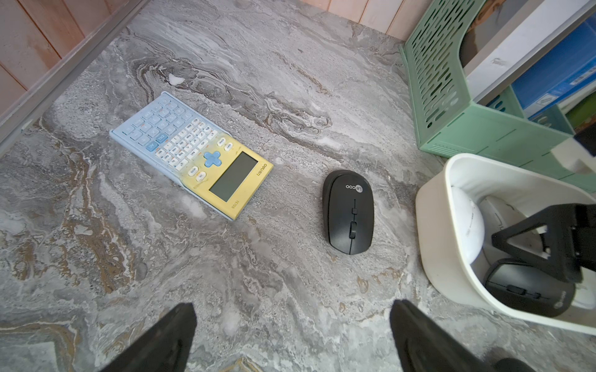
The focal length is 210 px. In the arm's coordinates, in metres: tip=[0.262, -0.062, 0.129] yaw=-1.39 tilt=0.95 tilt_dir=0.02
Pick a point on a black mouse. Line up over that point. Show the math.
Black mouse: pixel (348, 204)
Where the gripper would land: (266, 304)
Gap right in the picture ≈ 0.083 m
Gap up in the picture ≈ 0.092 m
Picture right, in the arm's axes = (cos(yaw), sin(yaw)) = (cos(-1.39), sin(-1.39)) = (0.180, -0.984)
Picture up, in the arm's axes = (-sin(yaw), cos(yaw)) = (0.984, 0.180)
Move = gap right · picture right + gap up · picture up = 0.083 · (0.180, -0.984) + 0.092 · (0.984, 0.180) = (0.105, -0.065) m
Target = tip + move = (0.262, -0.062) + (0.105, -0.065) = (0.367, -0.127) m
Distance to move = √(0.105² + (-0.065)²) = 0.123 m
Already lined up (within 0.02 m)? 0.123 ≥ 0.02, so no
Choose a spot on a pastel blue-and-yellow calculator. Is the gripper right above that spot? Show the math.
Pastel blue-and-yellow calculator: pixel (168, 135)
Where the gripper would land: (266, 304)
Gap right in the picture ≈ -0.119 m
Gap up in the picture ≈ 0.159 m
Picture right, in the arm's axes = (cos(yaw), sin(yaw)) = (cos(-1.39), sin(-1.39)) = (0.180, -0.984)
Picture up, in the arm's axes = (-sin(yaw), cos(yaw)) = (0.984, 0.180)
Move = gap right · picture right + gap up · picture up = -0.119 · (0.180, -0.984) + 0.159 · (0.984, 0.180) = (0.135, 0.146) m
Target = tip + move = (0.262, -0.062) + (0.135, 0.146) = (0.397, 0.084) m
Distance to move = √(0.135² + 0.146²) = 0.199 m
Lined up (within 0.02 m)? 0.199 ≥ 0.02, so no
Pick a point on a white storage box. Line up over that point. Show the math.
White storage box: pixel (532, 191)
Where the gripper would land: (266, 304)
Gap right in the picture ≈ 0.326 m
Gap up in the picture ≈ 0.117 m
Picture right, in the arm's axes = (cos(yaw), sin(yaw)) = (cos(-1.39), sin(-1.39)) = (0.180, -0.984)
Picture up, in the arm's axes = (-sin(yaw), cos(yaw)) = (0.984, 0.180)
Move = gap right · picture right + gap up · picture up = 0.326 · (0.180, -0.984) + 0.117 · (0.984, 0.180) = (0.174, -0.300) m
Target = tip + move = (0.262, -0.062) + (0.174, -0.300) = (0.436, -0.362) m
Distance to move = √(0.174² + (-0.300)²) = 0.347 m
Already lined up (within 0.02 m)? 0.347 ≥ 0.02, so no
